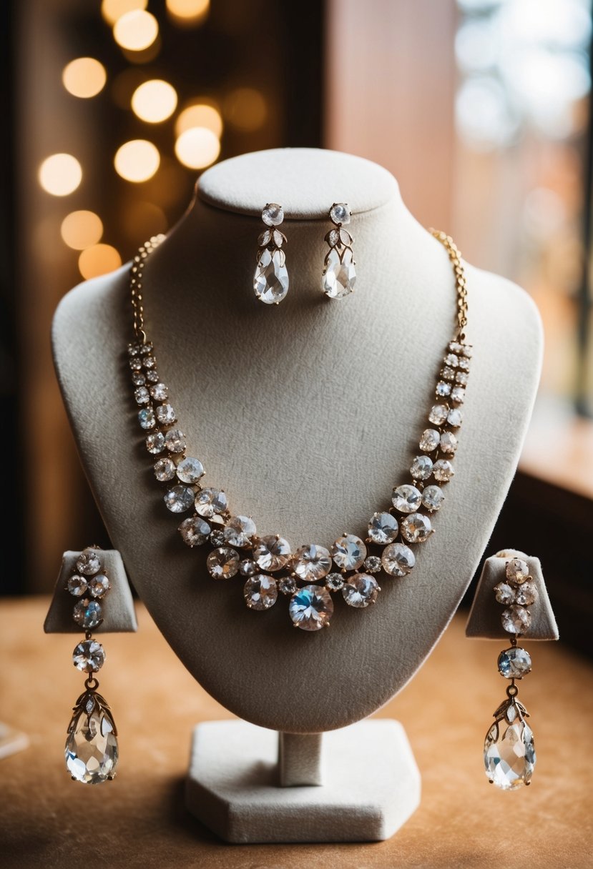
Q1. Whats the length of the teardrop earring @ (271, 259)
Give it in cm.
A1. 4.2 centimetres

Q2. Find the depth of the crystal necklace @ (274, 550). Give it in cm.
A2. 58.9 centimetres

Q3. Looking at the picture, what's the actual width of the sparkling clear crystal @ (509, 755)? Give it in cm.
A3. 2.1 centimetres

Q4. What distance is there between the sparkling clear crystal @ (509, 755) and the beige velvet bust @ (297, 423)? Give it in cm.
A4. 16.2 centimetres

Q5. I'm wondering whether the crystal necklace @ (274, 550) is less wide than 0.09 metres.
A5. no

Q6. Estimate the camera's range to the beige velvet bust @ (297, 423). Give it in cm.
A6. 61.2 centimetres

